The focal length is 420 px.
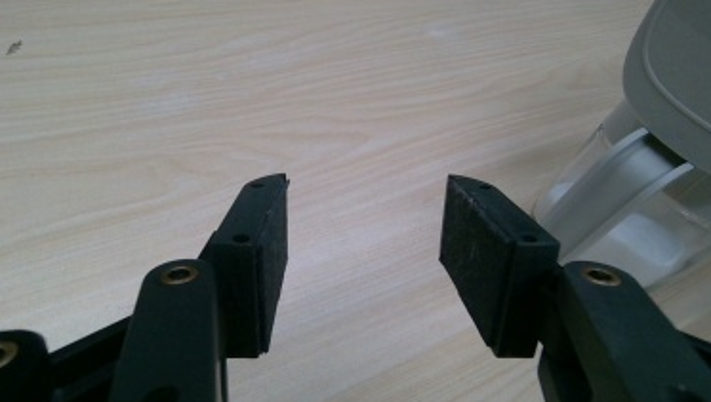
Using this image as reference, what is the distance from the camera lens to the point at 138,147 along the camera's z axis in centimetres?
22.6

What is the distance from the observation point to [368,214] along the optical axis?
0.749 feet

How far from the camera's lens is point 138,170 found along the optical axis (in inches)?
8.52

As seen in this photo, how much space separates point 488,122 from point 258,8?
8.25 inches

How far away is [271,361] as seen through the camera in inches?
6.63

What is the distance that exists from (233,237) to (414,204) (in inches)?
6.70

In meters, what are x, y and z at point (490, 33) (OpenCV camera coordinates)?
(0.126, -0.157, 0.394)

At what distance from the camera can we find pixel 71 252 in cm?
18.1

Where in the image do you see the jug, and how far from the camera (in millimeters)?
(639, 189), 158 millimeters

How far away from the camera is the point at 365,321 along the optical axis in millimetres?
188

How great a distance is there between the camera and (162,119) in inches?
9.58

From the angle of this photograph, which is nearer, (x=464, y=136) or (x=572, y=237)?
(x=572, y=237)

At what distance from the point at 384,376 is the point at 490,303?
10.2 centimetres

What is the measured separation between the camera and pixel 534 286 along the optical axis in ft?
0.271

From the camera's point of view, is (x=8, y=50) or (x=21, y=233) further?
(x=8, y=50)

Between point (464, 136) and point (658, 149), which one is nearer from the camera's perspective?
point (658, 149)

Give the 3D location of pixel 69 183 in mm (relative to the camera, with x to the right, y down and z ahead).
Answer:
(-145, -9, 203)

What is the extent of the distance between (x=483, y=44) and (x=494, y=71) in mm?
42
